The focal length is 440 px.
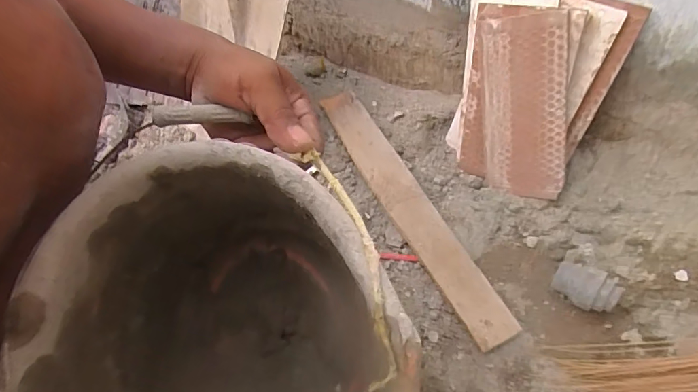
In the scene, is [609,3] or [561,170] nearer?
[609,3]

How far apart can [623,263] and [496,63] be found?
0.317 m

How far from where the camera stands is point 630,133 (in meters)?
0.651

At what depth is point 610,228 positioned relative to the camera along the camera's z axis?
0.626 metres

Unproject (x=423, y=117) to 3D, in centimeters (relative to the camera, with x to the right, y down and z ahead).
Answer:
(12.4, -13.2, 75.4)

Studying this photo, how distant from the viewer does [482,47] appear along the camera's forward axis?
0.615 meters

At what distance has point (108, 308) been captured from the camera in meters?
0.348

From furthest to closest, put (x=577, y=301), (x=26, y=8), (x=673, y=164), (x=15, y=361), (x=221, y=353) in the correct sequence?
(x=673, y=164)
(x=577, y=301)
(x=221, y=353)
(x=15, y=361)
(x=26, y=8)

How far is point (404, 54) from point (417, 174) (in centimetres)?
20.9

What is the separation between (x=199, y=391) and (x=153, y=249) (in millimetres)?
153

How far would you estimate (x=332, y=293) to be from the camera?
46.2 centimetres

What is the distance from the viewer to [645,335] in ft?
1.821

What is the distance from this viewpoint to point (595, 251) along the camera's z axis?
0.626m

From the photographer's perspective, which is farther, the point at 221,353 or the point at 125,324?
the point at 221,353

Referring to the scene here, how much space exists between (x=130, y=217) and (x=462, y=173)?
0.518m

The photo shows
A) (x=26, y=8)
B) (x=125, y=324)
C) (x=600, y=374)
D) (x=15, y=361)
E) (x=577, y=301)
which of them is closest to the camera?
(x=26, y=8)

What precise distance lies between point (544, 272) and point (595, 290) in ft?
0.240

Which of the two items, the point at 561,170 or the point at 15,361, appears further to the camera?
the point at 561,170

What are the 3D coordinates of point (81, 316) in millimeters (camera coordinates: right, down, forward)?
(-202, 91, 323)

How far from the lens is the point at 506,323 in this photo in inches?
21.88

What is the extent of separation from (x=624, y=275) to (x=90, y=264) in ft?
2.049

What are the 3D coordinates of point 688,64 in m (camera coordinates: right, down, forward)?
(0.408, -0.157, 0.559)

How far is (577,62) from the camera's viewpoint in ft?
1.910
